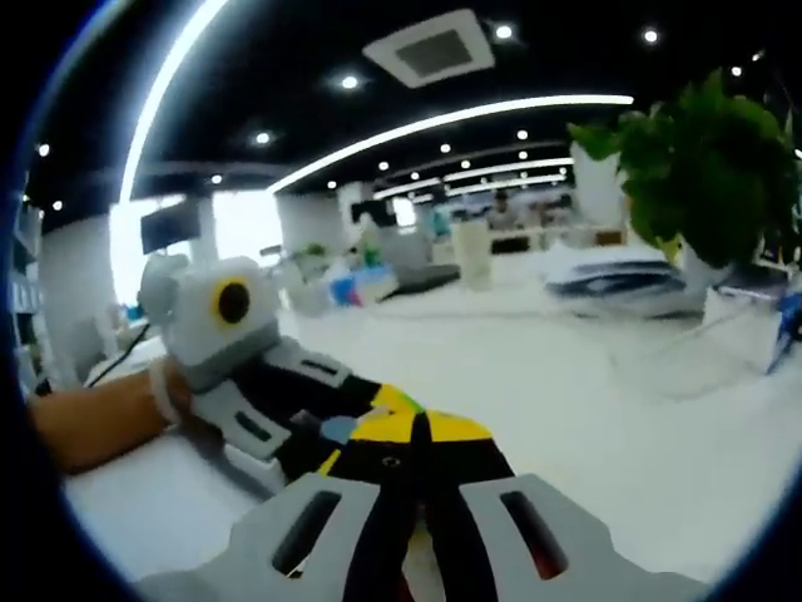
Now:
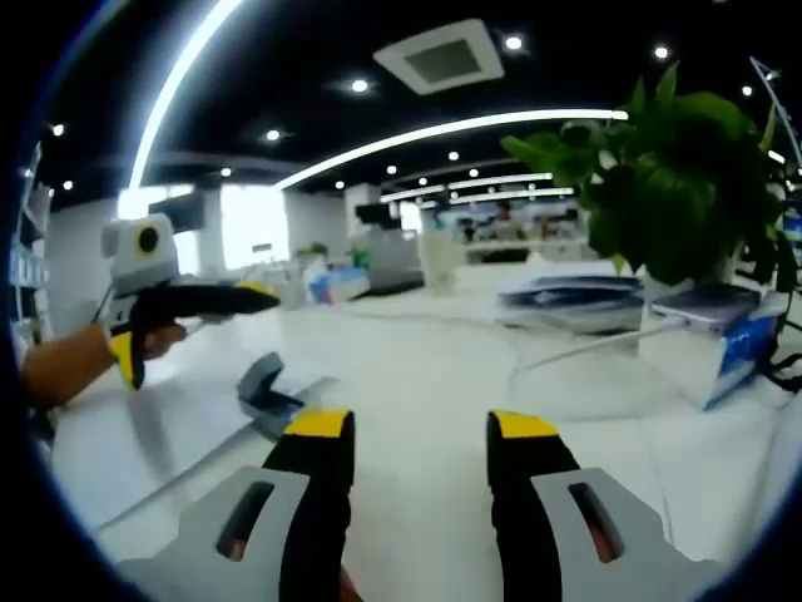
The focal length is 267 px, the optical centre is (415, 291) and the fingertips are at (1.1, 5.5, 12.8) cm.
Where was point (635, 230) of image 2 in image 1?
[700, 219]
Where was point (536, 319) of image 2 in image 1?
[596, 307]
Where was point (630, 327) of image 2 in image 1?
[685, 309]
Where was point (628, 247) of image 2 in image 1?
[690, 234]
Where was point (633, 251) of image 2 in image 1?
[695, 237]
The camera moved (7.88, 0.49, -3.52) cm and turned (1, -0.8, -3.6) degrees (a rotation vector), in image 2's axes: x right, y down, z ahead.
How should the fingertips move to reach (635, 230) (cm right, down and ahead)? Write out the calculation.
In image 1: (700, 219)
Lens distortion: too large to triangulate
Depth by eye ~ 15.6 cm
Right of the camera ~ 17.8 cm
Down from the camera ~ -5.0 cm
Offset = (right, down, depth) - fingertips = (17.8, -5.0, 15.6) - (1.1, 5.5, 12.8) = (16.7, -10.5, 2.8) cm
Between the fingers? no
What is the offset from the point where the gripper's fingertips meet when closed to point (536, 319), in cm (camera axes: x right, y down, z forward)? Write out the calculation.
In image 1: (596, 307)
Lens distortion: too large to triangulate
Depth by eye ~ 30.9 cm
Right of the camera ~ 15.2 cm
Down from the camera ~ 3.4 cm
Offset = (right, down, depth) - fingertips = (15.2, 3.4, 30.9) - (1.1, 5.5, 12.8) = (14.1, -2.1, 18.1) cm
Between the fingers? no
